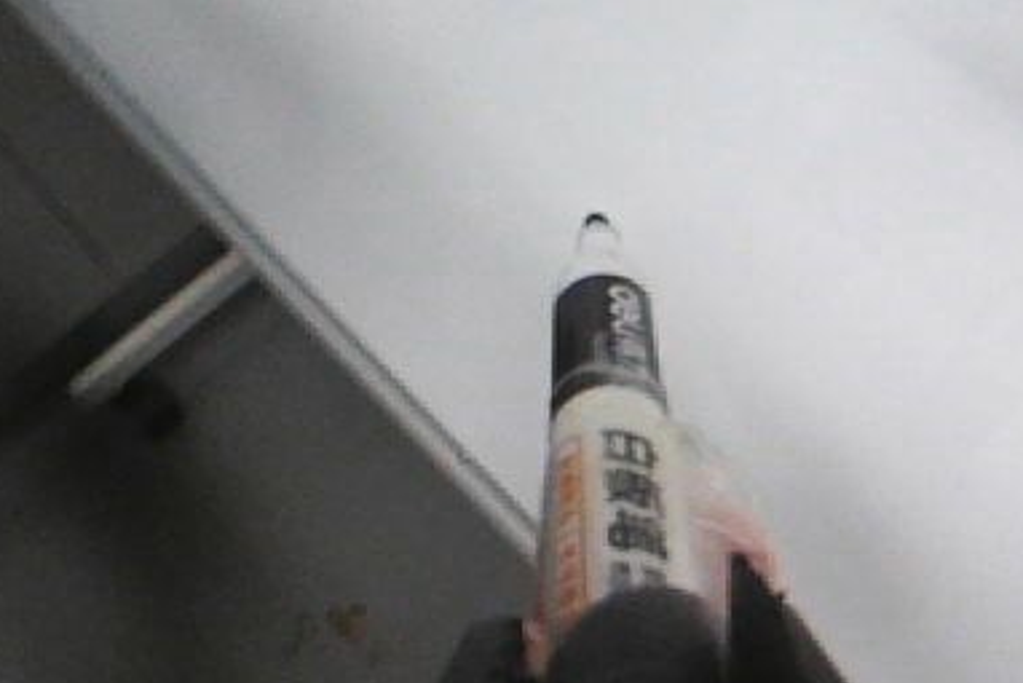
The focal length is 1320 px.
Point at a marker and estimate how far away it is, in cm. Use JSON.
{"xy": [614, 515], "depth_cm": 13.2}
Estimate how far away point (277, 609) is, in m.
1.268
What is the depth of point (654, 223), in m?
0.406
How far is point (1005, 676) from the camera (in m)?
0.371
